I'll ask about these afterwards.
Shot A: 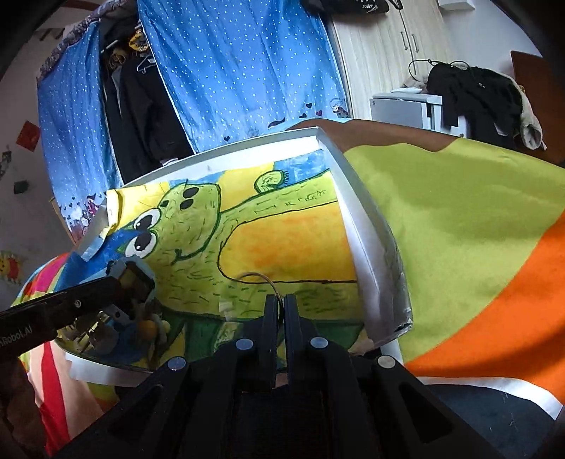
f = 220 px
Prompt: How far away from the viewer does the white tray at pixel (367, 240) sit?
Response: About 0.157m from the camera.

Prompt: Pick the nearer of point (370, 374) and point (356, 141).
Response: The nearer one is point (370, 374).

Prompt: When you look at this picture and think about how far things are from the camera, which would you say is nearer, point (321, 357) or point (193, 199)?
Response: Point (321, 357) is closer.

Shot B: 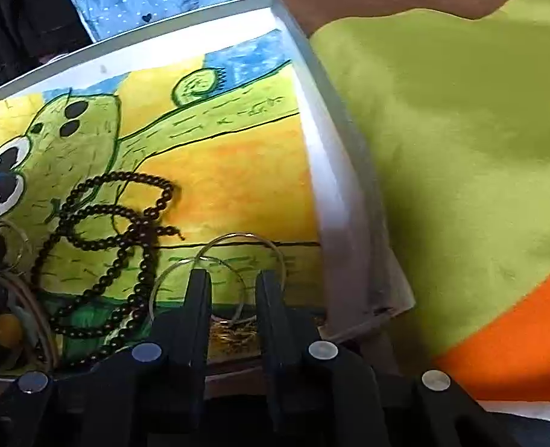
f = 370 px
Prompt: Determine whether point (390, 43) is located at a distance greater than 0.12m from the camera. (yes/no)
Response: yes

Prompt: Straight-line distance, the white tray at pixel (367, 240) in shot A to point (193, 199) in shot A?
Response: Straight line: 0.205m.

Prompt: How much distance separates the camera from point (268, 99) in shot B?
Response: Its depth is about 0.227m.

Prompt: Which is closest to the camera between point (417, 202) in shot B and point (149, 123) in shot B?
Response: Closer: point (417, 202) in shot B

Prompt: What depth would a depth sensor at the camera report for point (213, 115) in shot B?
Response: Estimated at 0.227m.

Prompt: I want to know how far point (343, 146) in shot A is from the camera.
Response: The camera is 0.247m from point (343, 146) in shot A.

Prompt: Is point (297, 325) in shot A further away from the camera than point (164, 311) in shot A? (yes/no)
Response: no

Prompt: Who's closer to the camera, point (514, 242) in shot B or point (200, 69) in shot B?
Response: Point (514, 242) in shot B is closer to the camera.

